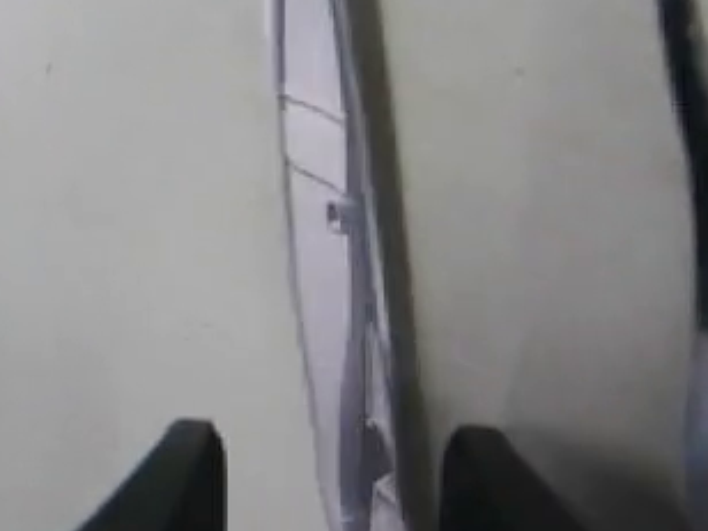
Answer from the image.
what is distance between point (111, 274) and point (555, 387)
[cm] My estimate is 8.4 cm.
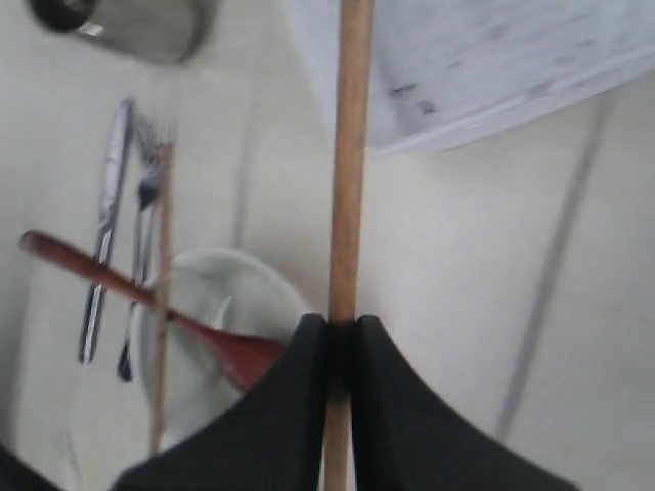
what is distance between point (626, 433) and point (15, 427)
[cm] My estimate is 46.4 cm.
